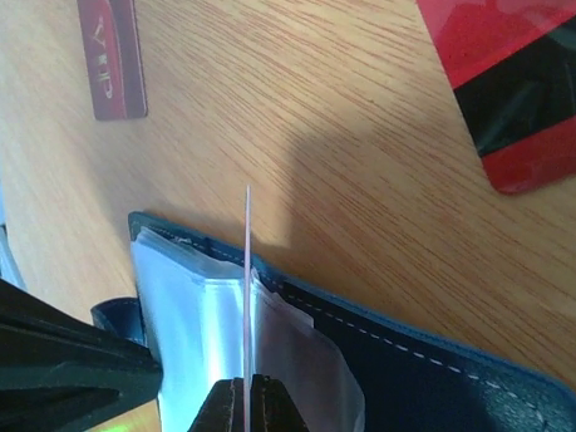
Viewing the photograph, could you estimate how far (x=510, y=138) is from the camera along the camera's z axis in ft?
0.232

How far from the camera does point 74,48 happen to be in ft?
0.693

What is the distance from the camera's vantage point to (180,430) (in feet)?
0.536

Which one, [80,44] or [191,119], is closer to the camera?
[191,119]

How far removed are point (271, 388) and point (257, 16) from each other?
0.255ft

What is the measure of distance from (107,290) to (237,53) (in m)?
0.169

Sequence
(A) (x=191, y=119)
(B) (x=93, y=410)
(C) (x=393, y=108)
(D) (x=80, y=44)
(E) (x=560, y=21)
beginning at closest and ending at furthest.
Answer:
(E) (x=560, y=21) < (C) (x=393, y=108) < (A) (x=191, y=119) < (B) (x=93, y=410) < (D) (x=80, y=44)

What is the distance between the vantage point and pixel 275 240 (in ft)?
0.395

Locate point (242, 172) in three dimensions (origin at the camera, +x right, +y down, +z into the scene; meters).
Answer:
(-0.012, -0.011, 0.126)

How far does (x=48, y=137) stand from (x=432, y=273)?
258 millimetres

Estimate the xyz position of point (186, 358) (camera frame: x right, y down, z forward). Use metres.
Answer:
(-0.031, 0.043, 0.145)

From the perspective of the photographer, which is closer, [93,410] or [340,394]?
[340,394]

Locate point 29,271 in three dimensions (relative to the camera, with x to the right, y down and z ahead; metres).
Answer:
(-0.237, 0.051, 0.432)

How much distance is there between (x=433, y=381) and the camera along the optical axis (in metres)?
0.085

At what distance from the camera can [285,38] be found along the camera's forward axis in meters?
0.104

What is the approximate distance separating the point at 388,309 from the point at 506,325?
23 millimetres

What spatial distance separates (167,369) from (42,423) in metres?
0.047

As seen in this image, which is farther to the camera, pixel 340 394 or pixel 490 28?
pixel 340 394

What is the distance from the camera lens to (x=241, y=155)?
0.409ft

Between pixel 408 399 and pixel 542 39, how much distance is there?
0.202 feet

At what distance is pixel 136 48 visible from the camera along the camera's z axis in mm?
160

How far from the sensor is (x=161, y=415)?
0.181 m

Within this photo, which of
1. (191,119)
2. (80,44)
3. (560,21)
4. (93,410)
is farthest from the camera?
(80,44)
